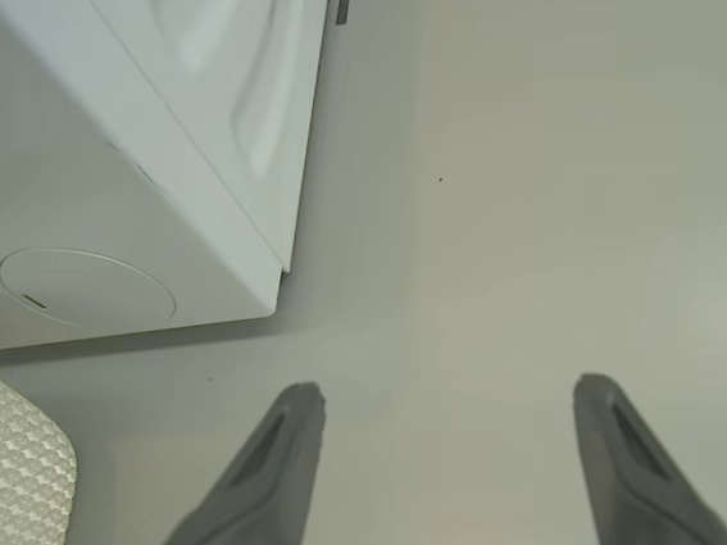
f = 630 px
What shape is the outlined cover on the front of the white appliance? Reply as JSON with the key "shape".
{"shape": "round"}
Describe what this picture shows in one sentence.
A gripper's two grey fingers point over a plain, pale floor, with the lower corner of a white appliance at the upper left and part of a textured, off-white object at the lower left.
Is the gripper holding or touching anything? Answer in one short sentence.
No, the gripper is open and there is nothing between its fingers.
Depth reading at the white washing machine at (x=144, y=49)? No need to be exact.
0.36 m.
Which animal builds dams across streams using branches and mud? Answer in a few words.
The beaver
